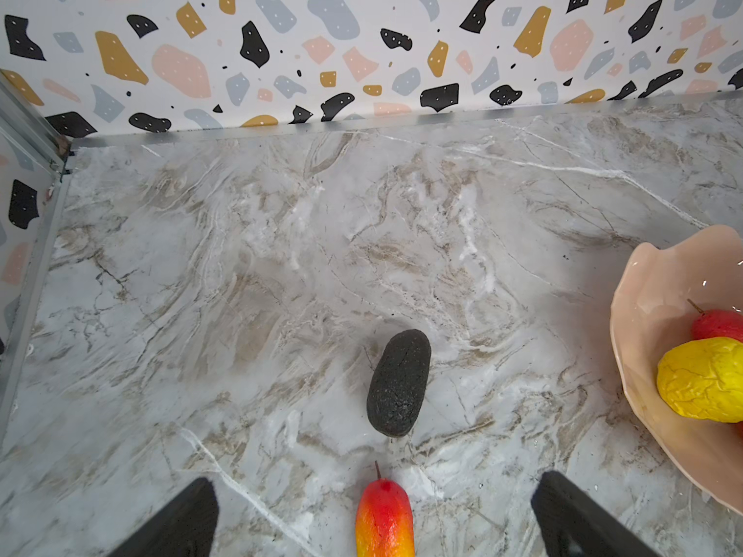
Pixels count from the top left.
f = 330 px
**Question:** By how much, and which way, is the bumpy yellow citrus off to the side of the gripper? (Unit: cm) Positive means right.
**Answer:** 28.4

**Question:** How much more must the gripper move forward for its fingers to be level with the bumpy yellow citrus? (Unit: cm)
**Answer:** 15.4

